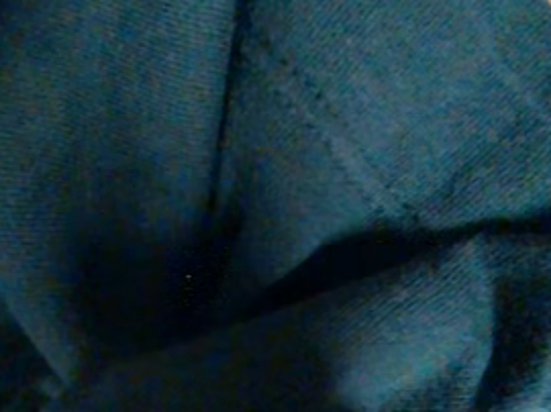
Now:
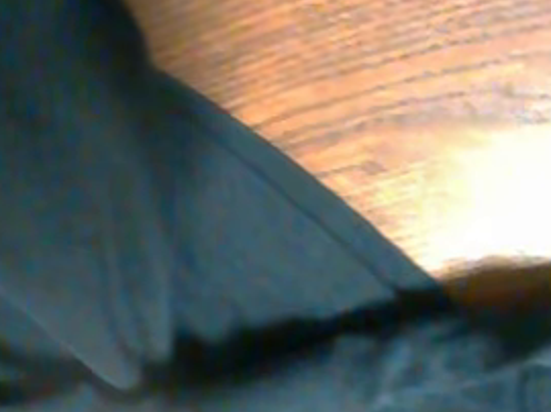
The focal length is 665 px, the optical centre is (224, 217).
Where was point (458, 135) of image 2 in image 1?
out of view
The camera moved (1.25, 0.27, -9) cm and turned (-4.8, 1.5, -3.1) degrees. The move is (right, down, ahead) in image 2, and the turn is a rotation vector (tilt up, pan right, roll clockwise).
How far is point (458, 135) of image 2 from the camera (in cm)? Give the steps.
Match in image 1: out of view, so can't triangulate
Depth ≈ 17.0 cm
